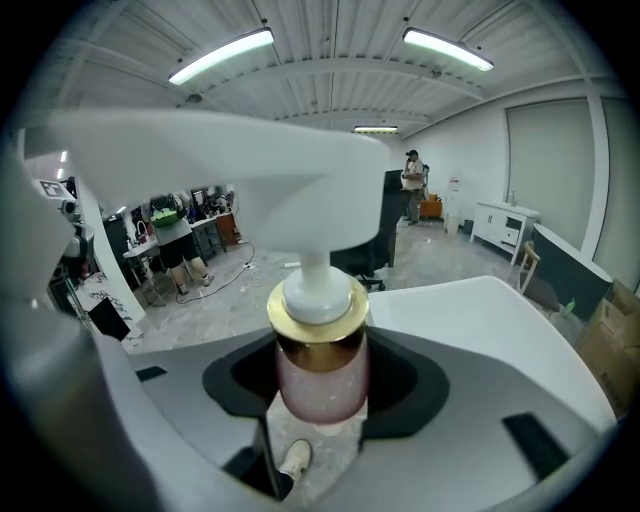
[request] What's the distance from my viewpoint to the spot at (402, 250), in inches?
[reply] Its depth is about 82.9 in.
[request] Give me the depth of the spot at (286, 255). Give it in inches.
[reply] About 95.5 in.
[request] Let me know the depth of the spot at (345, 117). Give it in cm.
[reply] About 295.3 cm.
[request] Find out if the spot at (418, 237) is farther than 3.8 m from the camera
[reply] no
